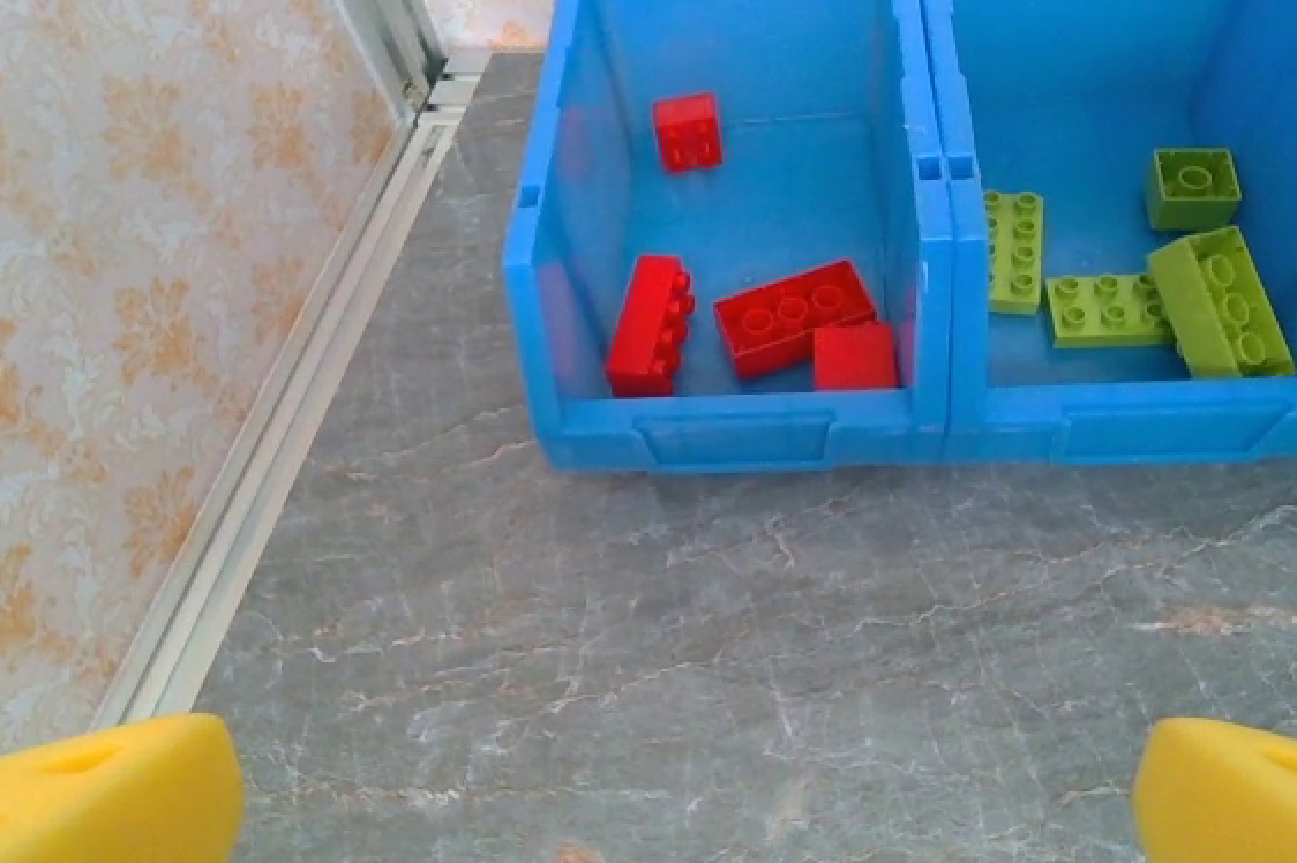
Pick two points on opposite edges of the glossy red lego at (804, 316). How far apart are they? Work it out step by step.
Actual size ≈ 6.6 cm
Endpoints: (724, 343), (869, 295)
Size in pixels = √((869 − 724)² + (343 − 295)²) = 153 px
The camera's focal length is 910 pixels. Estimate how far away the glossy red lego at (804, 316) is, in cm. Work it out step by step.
Depth = focal length × actual size ÷ size in pixels = 910 × 6.6 ÷ 153 = 39.3 cm
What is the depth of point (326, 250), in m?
0.556
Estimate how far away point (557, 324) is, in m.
0.338
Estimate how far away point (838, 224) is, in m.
0.442
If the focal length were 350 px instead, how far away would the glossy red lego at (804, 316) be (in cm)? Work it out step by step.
Depth = focal length × actual size ÷ size in pixels = 350 × 6.6 ÷ 153 = 15.1 cm
